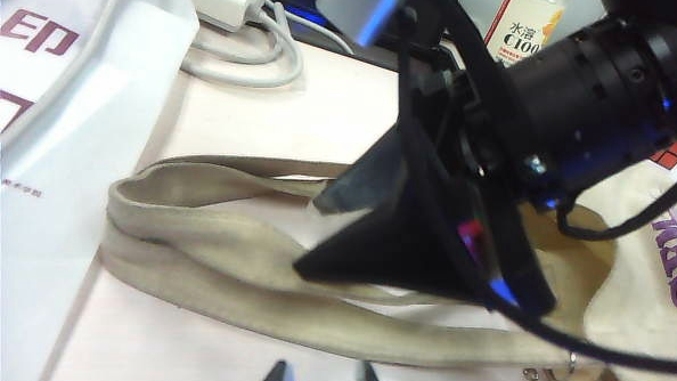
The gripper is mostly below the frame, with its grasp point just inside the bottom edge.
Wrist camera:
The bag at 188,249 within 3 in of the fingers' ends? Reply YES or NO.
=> NO
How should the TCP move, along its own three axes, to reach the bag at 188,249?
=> left: 2.9 in, then down: 2.5 in, then forward: 4.5 in
